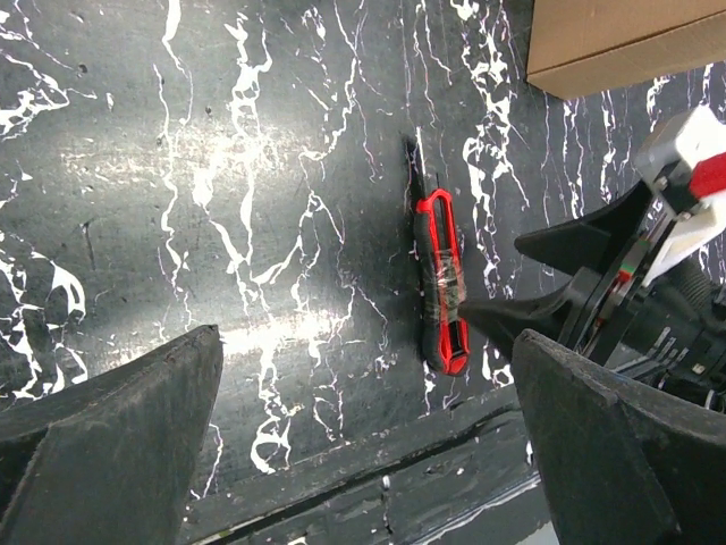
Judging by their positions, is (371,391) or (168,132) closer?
(168,132)

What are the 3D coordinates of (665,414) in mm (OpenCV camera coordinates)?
(50, 23, 79)

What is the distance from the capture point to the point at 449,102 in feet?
1.255

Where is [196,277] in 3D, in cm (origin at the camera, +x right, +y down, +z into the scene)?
(-9.7, 0.3, 28.8)

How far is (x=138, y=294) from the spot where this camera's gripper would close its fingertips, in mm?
174

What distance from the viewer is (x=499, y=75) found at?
0.410 meters

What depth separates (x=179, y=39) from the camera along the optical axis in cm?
27.5

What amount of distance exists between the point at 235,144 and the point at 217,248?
2.47 inches

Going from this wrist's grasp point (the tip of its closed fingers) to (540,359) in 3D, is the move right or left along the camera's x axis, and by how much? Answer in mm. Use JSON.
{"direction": "right", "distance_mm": 44}

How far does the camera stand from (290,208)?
31.6 cm

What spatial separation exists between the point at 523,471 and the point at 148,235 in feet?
1.273

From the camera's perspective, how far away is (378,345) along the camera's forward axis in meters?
0.358

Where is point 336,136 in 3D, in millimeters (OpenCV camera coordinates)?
(-18, -91, 331)

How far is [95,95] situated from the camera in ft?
0.838

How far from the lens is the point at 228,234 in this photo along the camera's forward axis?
0.972ft

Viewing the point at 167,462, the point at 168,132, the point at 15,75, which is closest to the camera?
the point at 167,462

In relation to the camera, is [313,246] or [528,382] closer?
[528,382]

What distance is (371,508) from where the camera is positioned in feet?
1.202

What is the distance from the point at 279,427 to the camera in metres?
0.321

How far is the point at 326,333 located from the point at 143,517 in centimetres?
23.7

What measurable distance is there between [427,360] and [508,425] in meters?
0.127

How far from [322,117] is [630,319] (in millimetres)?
221

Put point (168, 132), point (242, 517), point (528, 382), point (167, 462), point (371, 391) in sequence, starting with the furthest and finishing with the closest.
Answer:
1. point (371, 391)
2. point (242, 517)
3. point (168, 132)
4. point (528, 382)
5. point (167, 462)

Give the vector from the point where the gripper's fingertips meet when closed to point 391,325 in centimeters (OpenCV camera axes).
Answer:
(2.1, 2.0, 21.5)

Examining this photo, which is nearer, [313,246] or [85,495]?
[85,495]

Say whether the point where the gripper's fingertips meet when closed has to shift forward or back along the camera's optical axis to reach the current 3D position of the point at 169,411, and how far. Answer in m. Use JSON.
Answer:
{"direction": "back", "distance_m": 0.037}

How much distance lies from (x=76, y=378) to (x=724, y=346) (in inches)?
13.28
